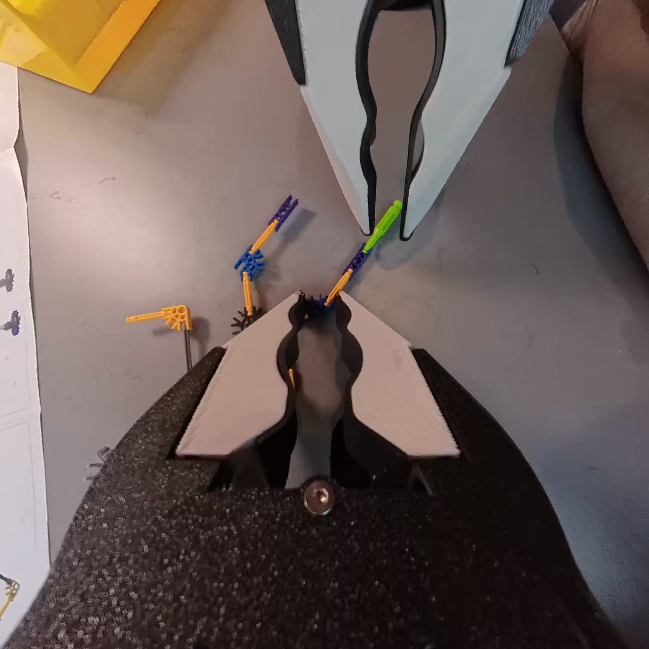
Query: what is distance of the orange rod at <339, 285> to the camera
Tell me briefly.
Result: The camera is 15.2 cm from the orange rod at <339, 285>.
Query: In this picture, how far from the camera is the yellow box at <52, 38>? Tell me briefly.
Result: Maybe 16.1 cm.
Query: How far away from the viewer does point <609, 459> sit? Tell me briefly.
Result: Roughly 12.6 cm.
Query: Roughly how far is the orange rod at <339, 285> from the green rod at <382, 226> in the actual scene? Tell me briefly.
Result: Roughly 4.2 cm in a straight line.
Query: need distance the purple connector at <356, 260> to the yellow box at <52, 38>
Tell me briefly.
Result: Estimated: 22.2 cm.
